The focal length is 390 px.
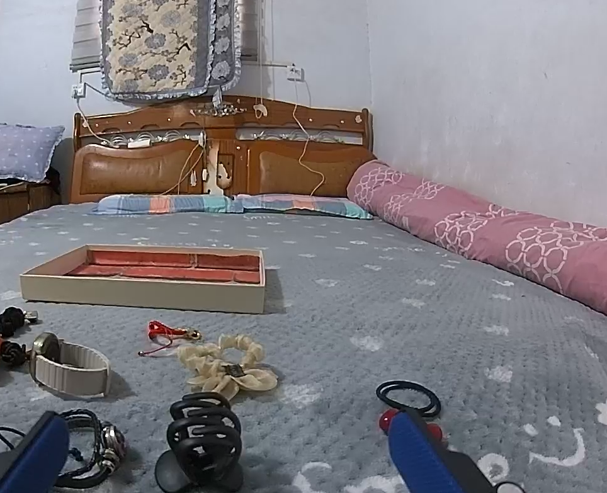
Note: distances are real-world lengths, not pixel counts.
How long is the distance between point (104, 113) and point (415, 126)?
177.0 cm

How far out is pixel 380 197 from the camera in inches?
69.41

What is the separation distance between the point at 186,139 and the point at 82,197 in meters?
0.679

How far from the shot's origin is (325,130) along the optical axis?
2294mm

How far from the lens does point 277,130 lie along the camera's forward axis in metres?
2.238

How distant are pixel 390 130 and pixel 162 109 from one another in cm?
131.4

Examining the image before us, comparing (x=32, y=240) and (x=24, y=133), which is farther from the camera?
(x=24, y=133)

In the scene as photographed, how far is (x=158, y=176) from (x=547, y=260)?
1.877 metres

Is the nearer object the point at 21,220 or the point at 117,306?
the point at 117,306

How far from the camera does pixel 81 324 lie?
14.45 inches

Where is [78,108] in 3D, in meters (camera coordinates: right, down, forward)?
(-1.341, -0.915, 2.022)

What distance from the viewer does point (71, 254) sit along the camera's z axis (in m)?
0.577

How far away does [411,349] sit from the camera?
376mm

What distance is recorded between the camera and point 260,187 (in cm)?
212.8

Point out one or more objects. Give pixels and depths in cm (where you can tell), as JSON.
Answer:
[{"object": "rolled pink quilt", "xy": [539, 255], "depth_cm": 72.7}, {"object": "black braided bracelet", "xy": [101, 451]}]

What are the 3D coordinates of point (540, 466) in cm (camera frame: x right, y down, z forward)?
(16.5, 13.1, 18.9)

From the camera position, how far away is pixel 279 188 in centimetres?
213.1

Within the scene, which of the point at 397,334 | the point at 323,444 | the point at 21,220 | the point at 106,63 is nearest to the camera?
the point at 323,444
